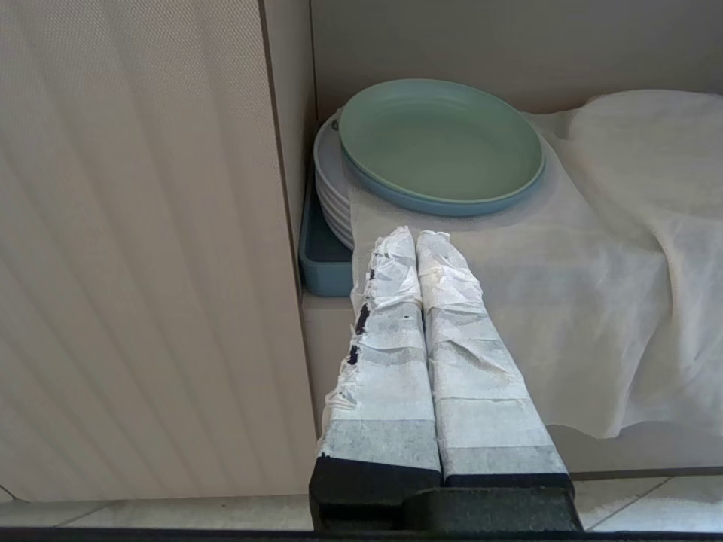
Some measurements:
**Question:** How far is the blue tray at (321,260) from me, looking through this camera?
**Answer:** 40.4 centimetres.

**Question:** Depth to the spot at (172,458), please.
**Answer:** 58.1 centimetres.

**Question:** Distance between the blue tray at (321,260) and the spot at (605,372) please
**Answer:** 29.9 centimetres.

